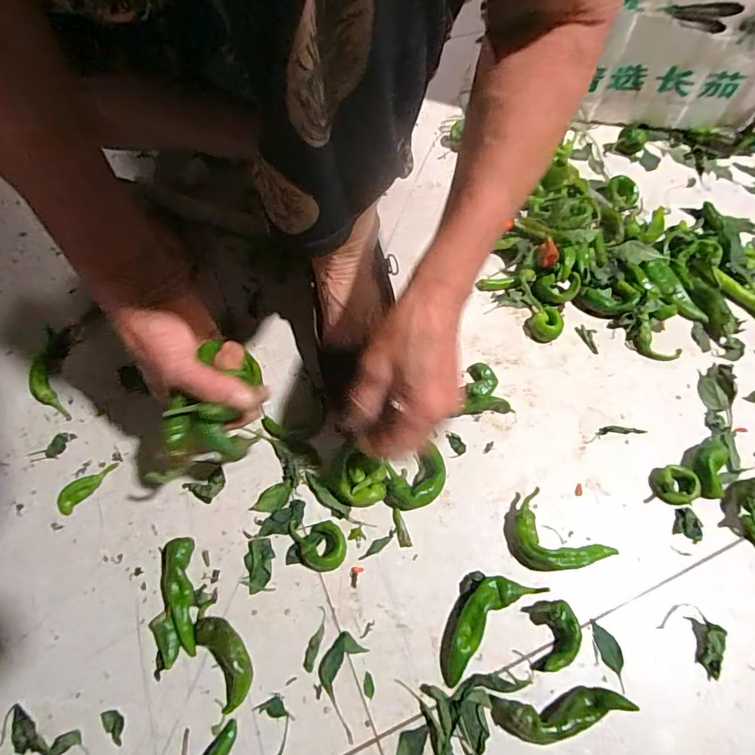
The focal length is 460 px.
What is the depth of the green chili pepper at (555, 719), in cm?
34.4
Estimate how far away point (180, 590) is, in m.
0.37
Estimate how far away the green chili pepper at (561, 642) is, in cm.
37.0
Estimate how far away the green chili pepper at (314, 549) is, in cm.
39.7
